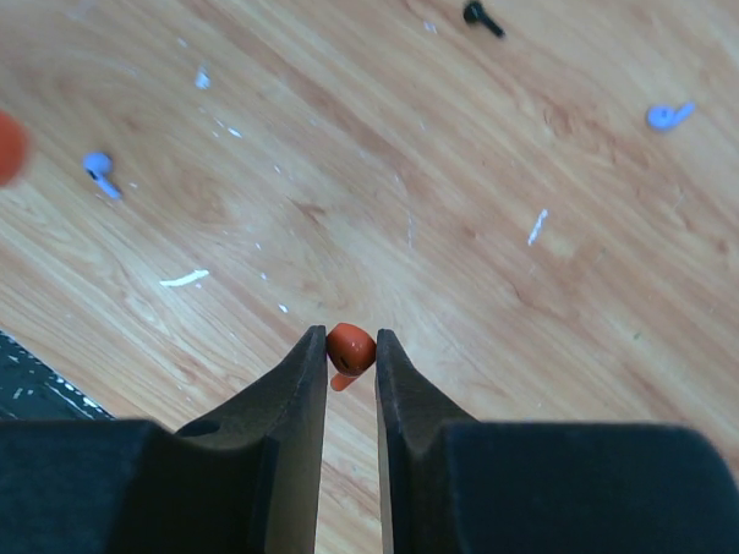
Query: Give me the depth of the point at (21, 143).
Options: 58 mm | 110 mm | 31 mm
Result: 110 mm
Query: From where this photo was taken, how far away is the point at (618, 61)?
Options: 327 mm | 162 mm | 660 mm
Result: 327 mm
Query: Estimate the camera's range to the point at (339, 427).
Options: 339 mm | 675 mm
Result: 339 mm
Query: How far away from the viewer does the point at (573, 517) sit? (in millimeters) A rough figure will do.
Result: 30 mm
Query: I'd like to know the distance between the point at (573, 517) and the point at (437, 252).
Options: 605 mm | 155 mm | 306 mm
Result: 306 mm
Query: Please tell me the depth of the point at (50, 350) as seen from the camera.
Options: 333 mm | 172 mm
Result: 333 mm
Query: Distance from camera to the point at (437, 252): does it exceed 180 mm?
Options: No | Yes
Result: Yes
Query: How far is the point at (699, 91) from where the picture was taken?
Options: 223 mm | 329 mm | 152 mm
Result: 329 mm
